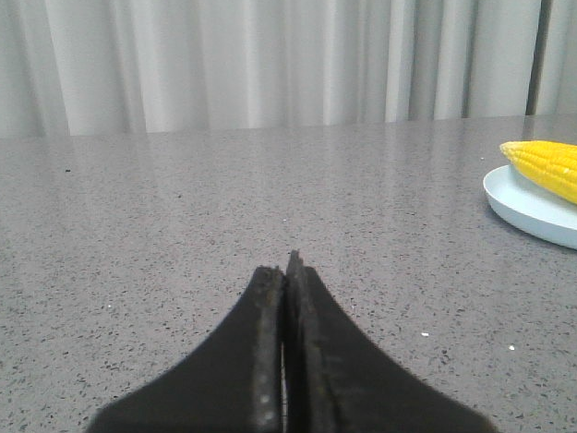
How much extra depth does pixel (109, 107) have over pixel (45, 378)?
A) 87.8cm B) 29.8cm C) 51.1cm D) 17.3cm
C
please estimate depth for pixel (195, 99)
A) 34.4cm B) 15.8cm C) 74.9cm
C
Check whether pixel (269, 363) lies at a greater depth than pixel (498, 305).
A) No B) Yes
A
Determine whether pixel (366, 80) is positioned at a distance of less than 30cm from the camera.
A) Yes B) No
B
